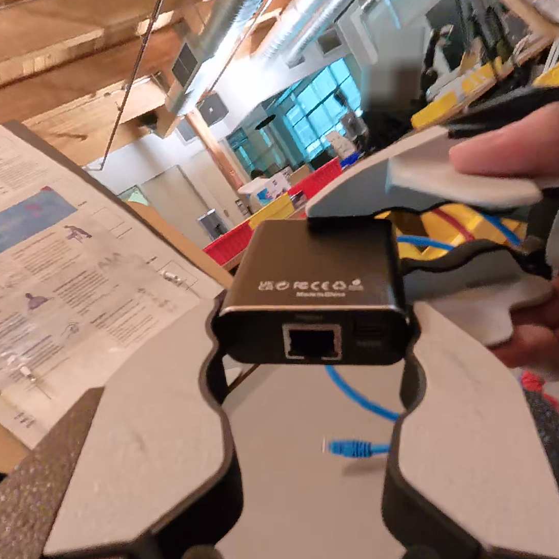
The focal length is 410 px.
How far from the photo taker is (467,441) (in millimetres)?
70

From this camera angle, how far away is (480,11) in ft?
7.451

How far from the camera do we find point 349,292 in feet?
0.380

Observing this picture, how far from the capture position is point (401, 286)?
4.67 inches

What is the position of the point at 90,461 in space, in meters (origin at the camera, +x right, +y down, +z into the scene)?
(-0.033, 0.033, 0.072)

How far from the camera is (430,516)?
0.059 meters

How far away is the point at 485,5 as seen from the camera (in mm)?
2289

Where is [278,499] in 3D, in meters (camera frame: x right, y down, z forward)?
(0.002, 0.166, 0.287)

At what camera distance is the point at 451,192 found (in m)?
0.125

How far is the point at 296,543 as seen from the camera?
0.779 feet

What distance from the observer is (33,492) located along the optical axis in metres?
0.067
